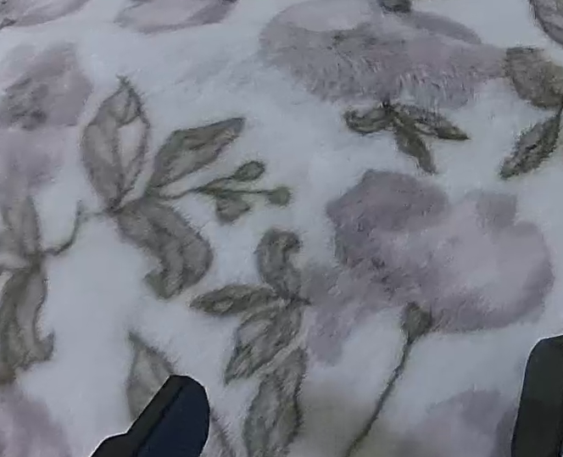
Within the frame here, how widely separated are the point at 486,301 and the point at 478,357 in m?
0.017

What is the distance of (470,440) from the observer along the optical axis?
13.0 cm

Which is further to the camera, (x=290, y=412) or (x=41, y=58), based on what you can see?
(x=41, y=58)

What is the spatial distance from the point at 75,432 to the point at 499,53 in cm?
18.9

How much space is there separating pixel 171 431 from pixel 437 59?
0.141 meters

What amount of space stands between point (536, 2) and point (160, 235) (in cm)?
16.1

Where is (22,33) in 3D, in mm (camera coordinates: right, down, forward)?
(-122, -85, 204)

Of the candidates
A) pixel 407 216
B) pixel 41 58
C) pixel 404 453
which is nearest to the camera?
pixel 404 453

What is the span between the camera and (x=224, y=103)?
17.3cm

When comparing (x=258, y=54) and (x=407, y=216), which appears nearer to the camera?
(x=407, y=216)

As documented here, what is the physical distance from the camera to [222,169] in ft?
0.543

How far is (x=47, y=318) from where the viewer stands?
0.526 feet

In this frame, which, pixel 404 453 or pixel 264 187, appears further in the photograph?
pixel 264 187

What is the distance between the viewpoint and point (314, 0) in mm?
183

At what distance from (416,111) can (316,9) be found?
5.7 centimetres

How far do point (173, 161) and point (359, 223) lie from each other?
6.5 cm

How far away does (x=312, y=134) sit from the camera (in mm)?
165

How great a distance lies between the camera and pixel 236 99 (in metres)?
0.173

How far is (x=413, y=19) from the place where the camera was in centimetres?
17.4

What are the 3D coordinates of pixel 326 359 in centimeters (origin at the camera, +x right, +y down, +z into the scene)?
(1.2, 3.7, 14.3)

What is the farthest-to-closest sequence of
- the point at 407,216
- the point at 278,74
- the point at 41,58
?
the point at 41,58, the point at 278,74, the point at 407,216

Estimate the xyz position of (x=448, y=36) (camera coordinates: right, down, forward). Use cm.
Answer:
(5.7, -6.9, 16.9)

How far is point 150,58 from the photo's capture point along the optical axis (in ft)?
0.604
